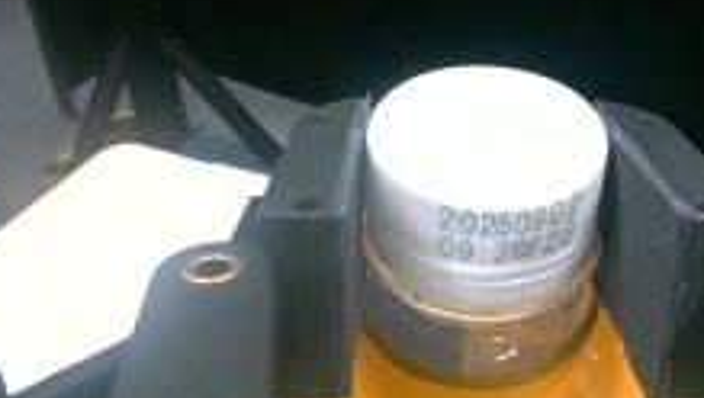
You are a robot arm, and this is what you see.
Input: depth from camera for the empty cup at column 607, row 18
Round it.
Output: no empty cup in view
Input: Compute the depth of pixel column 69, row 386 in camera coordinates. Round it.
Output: 7 cm
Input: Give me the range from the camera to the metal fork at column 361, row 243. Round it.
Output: can't see any metal fork
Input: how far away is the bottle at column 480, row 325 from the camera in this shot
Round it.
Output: 9 cm
